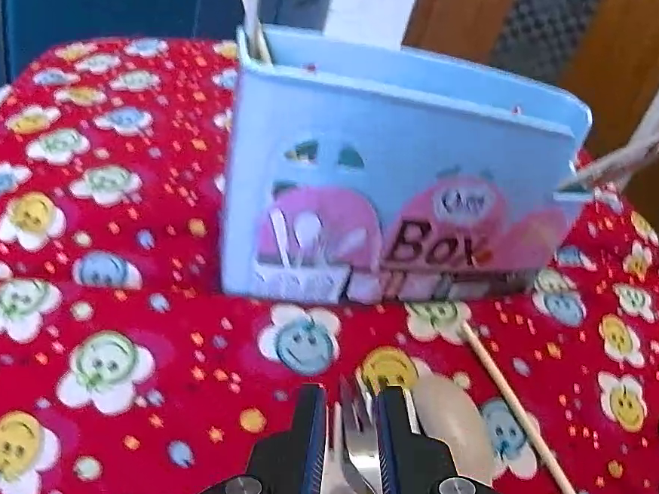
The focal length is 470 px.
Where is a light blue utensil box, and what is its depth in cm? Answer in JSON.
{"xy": [384, 175], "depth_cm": 18.3}
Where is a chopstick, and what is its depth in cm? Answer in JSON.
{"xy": [522, 416], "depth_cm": 19.8}
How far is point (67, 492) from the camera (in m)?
0.131
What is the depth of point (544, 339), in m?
0.243
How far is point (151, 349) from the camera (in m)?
0.182
